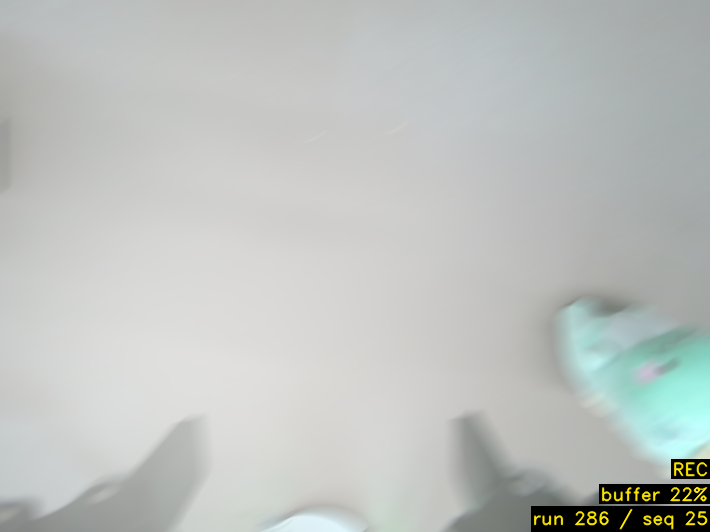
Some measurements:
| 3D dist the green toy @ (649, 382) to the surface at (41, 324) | 68.9cm |
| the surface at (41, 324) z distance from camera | 55.0cm |
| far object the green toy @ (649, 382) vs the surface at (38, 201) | the surface at (38, 201) |
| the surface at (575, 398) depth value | 56.3cm |
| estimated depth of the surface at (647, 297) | 50.4cm |
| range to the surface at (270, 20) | 41.0cm |
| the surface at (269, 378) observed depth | 56.9cm |
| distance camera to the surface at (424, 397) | 57.0cm |
